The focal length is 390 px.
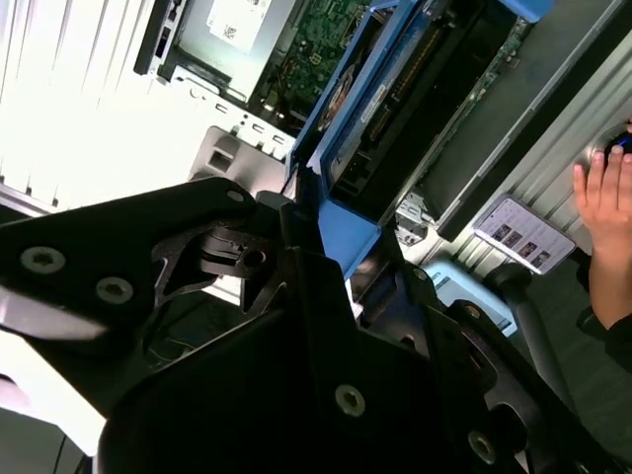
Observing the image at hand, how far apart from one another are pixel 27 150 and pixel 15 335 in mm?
633

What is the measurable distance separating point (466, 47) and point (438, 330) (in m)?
0.086

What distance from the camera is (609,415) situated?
2040 mm

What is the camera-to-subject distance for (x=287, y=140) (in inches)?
14.84

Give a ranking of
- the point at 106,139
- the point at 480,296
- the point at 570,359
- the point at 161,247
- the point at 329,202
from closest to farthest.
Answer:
the point at 161,247, the point at 329,202, the point at 106,139, the point at 480,296, the point at 570,359

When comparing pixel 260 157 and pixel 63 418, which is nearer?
pixel 63 418

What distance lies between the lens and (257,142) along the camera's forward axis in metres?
0.548

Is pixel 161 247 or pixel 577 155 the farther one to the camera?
pixel 577 155

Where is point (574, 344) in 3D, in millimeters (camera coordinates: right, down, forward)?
(1213, 510, 1804)

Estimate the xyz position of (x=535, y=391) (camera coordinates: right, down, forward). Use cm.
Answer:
(5.6, 4.0, 9.8)

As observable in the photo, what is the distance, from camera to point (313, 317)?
0.259ft

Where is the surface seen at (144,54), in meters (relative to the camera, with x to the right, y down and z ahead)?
(-0.149, -0.158, 0.341)

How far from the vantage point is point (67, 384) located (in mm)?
60

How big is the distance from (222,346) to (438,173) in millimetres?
478

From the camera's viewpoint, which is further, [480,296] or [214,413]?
[480,296]

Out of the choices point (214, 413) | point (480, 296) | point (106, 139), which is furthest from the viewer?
point (480, 296)

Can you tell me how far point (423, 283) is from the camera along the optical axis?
0.405 feet

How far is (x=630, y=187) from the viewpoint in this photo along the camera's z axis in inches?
19.91

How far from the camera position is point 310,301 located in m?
0.082

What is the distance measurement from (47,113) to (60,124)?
0.068 feet

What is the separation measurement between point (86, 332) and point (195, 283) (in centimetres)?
4.1

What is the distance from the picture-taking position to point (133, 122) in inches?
21.19
